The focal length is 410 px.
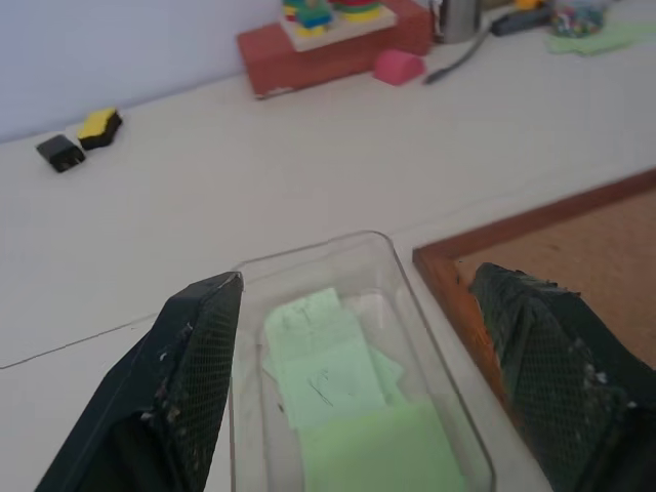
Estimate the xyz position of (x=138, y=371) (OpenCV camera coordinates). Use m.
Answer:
(-0.030, 0.019, 0.063)

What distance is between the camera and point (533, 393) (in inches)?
3.08

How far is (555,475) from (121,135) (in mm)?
582

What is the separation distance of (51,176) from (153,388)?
535 mm

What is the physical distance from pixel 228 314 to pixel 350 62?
1.573ft

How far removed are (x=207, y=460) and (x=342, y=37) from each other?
19.24 inches

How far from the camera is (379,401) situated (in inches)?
8.37

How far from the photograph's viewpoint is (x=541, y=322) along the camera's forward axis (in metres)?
0.073

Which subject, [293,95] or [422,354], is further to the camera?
[293,95]

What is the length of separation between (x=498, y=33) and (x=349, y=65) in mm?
209

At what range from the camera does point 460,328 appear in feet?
0.760

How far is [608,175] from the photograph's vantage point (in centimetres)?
31.1

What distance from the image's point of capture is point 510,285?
0.281 ft

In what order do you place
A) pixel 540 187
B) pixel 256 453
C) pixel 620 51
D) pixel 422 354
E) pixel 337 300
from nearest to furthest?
pixel 256 453
pixel 422 354
pixel 337 300
pixel 540 187
pixel 620 51

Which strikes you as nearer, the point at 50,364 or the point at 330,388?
the point at 330,388

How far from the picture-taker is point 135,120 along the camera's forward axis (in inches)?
21.57

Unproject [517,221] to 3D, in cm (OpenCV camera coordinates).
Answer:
(13.2, -2.0, 28.0)

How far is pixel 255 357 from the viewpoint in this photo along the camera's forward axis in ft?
0.812

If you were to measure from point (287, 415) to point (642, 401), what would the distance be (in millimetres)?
189

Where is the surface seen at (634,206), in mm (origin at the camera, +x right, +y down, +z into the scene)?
(210, -30, 271)

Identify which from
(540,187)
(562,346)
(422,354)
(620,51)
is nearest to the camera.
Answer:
(562,346)

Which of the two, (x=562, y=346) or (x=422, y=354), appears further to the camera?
(x=422, y=354)

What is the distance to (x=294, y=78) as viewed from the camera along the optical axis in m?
0.496
